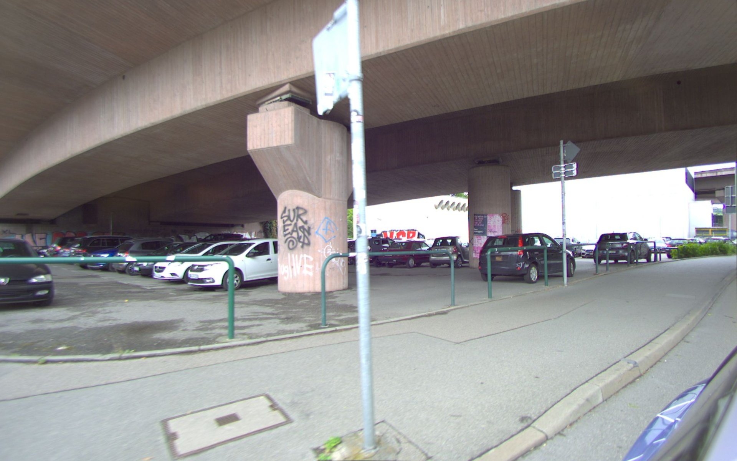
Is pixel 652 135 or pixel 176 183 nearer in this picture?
pixel 652 135

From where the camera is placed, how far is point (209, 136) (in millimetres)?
12941

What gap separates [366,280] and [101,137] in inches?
409

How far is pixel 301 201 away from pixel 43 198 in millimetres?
21998

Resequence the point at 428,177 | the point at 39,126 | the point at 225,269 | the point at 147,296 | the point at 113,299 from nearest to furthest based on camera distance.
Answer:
the point at 113,299 → the point at 147,296 → the point at 225,269 → the point at 39,126 → the point at 428,177

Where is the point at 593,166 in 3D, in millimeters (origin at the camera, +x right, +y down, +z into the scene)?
(12824, -3193, 21263)

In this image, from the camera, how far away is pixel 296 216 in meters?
10.1

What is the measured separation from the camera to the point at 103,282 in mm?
13411

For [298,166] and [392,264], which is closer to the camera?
[298,166]

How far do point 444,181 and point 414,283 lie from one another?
1347cm

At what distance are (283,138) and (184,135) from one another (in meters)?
5.39

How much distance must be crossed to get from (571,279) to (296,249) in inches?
317

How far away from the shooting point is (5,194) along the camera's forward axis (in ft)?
71.0

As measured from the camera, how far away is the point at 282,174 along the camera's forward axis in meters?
9.93

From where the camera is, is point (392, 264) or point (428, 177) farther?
point (428, 177)

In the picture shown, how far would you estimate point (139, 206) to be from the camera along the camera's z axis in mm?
39467

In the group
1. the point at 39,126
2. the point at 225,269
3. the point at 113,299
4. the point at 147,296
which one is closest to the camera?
the point at 113,299

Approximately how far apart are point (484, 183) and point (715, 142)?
34.9 feet

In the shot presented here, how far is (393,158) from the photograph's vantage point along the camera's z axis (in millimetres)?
19846

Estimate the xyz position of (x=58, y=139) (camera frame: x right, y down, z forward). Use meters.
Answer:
(-12.41, -3.38, 15.49)

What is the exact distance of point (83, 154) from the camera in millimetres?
14439

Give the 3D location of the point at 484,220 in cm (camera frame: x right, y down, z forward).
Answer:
(561, -26, 1773)

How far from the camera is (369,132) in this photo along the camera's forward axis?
8.38ft
